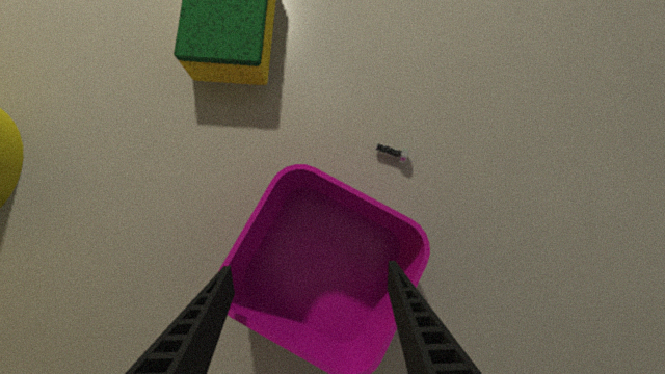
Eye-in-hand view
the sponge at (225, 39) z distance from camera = 22 cm
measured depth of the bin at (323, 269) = 22 cm
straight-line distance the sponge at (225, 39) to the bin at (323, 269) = 16 cm
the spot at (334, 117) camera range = 25 cm
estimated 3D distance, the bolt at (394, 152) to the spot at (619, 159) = 17 cm
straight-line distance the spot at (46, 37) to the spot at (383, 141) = 26 cm
